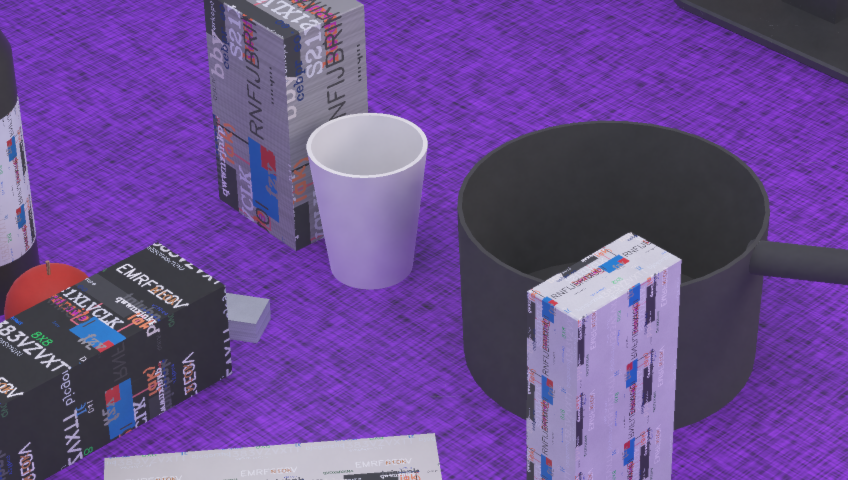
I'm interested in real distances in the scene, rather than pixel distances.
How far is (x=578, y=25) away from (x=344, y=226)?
16.12 inches

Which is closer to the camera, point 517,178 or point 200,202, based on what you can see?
point 517,178

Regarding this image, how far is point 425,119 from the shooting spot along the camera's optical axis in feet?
6.238

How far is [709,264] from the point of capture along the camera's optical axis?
5.570ft

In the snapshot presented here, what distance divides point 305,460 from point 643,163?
1.041 ft

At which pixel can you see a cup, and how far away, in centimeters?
(369, 204), 166.8 centimeters

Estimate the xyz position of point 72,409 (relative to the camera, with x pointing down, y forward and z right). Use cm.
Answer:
(10.6, 154.9, -21.9)

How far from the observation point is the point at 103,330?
1.563 meters

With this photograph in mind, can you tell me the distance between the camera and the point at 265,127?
1.724 meters

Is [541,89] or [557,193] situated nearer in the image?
[557,193]

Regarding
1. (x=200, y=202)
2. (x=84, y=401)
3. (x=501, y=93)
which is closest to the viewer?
(x=84, y=401)

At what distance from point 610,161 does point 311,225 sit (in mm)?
221

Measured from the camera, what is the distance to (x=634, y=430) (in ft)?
4.775

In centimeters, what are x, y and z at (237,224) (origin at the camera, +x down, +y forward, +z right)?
(-1.1, 178.9, -13.4)

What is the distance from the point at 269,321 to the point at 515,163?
0.653ft

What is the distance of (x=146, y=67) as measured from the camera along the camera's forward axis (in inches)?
77.73

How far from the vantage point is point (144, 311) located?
1579 millimetres

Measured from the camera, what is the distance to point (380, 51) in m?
1.988
